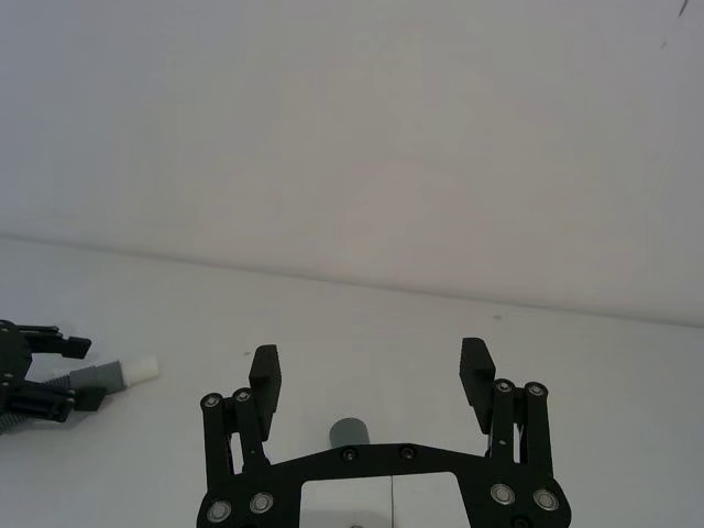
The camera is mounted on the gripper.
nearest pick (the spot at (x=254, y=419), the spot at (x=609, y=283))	spot at (x=254, y=419)
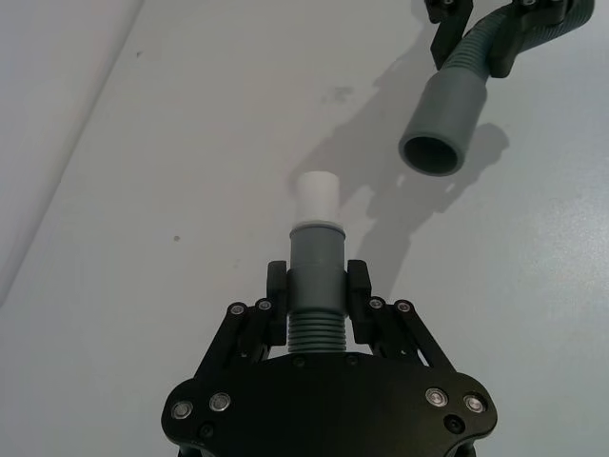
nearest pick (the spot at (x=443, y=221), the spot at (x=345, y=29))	spot at (x=443, y=221)
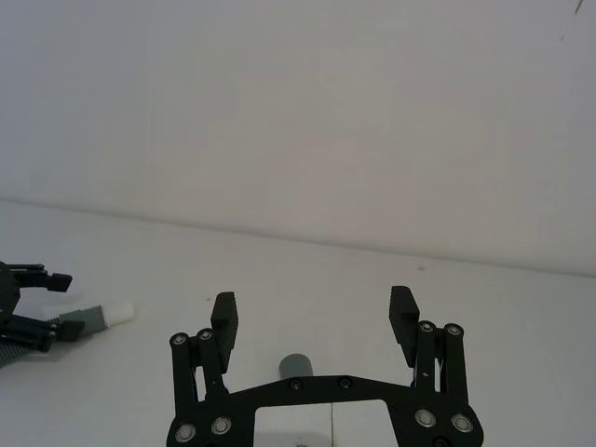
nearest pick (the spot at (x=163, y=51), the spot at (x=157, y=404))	spot at (x=157, y=404)
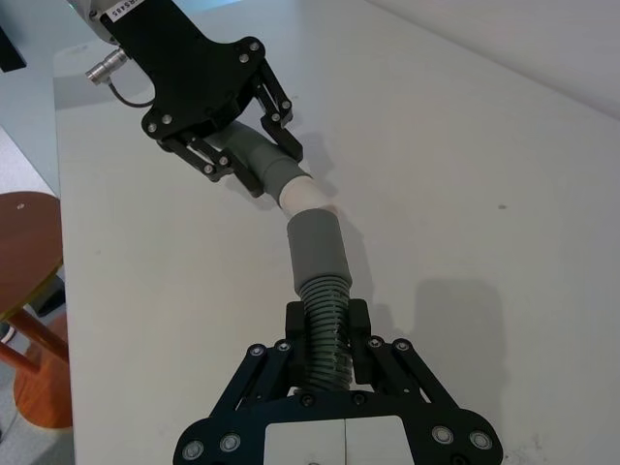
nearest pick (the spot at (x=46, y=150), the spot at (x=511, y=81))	spot at (x=511, y=81)
